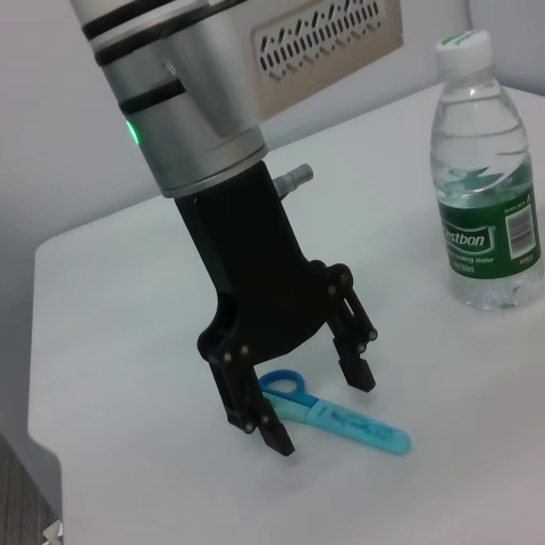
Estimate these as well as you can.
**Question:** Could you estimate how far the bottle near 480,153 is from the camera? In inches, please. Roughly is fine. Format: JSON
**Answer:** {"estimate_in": 16}

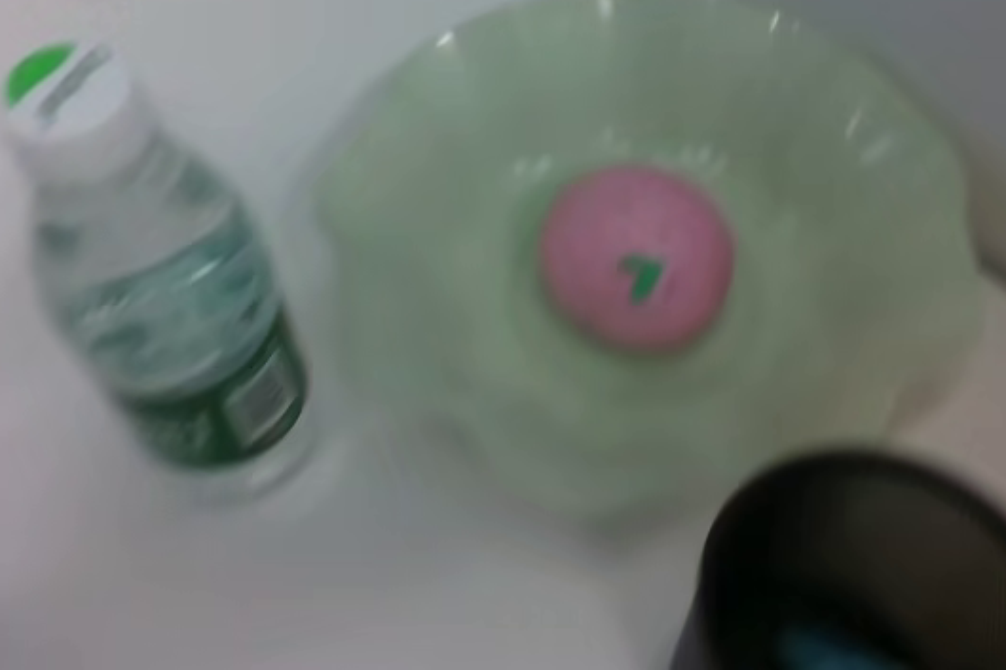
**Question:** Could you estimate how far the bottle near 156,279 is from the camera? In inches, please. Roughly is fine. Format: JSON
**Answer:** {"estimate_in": 11}

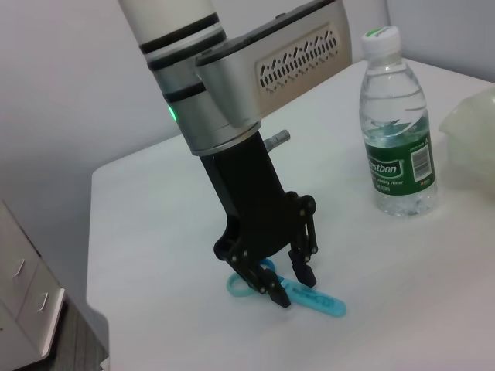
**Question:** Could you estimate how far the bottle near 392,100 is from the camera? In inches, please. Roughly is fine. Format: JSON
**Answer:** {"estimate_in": 16}

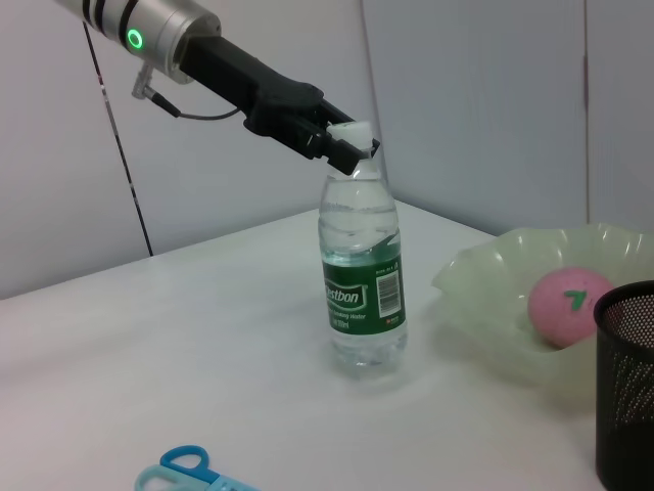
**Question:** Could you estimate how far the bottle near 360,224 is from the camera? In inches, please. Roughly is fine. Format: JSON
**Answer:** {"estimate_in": 17}

